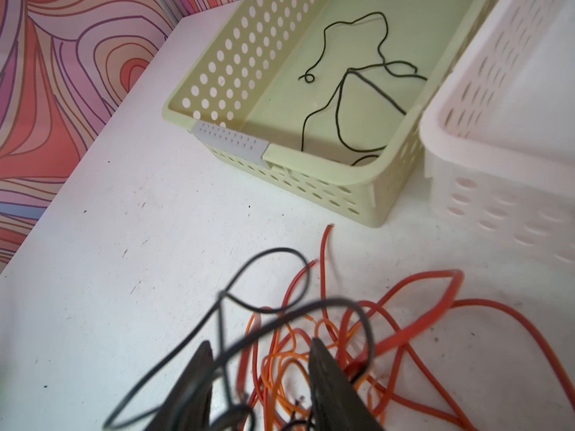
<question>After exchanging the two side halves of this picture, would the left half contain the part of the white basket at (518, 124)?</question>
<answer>yes</answer>
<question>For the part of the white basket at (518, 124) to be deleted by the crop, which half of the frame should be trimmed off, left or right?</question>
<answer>right</answer>
